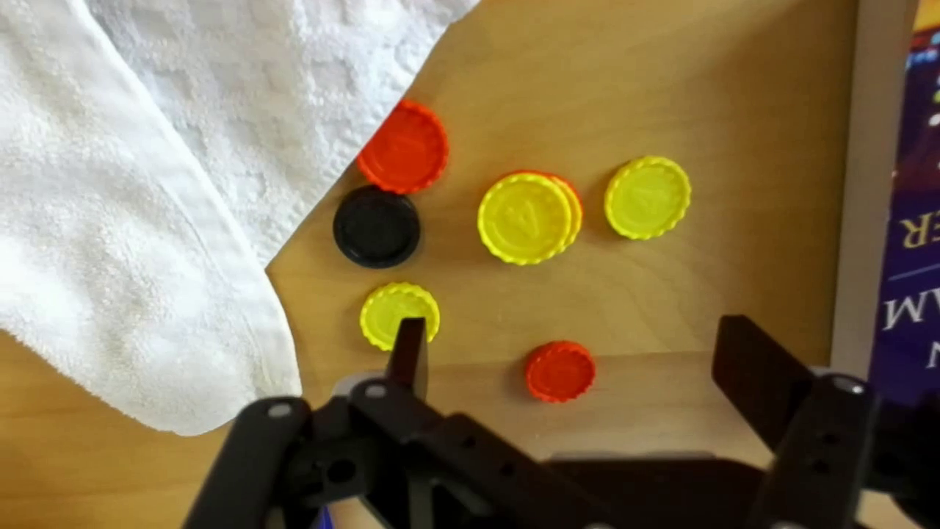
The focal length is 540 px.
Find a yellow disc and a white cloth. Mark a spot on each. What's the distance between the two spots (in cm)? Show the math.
Yellow disc: at (523, 218), depth ≈ 18.4 cm
White cloth: at (169, 190), depth ≈ 17.6 cm
Offset across the image ≈ 11.7 cm
Depth offset = 18.4 − 17.6 = 0.8 cm
Total distance = √(offset across the image² + depth offset²) = √(11.7² + 0.8²) = 11.7 cm
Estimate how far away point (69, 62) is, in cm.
14.6
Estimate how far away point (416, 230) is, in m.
0.20
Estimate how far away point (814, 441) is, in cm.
9.0
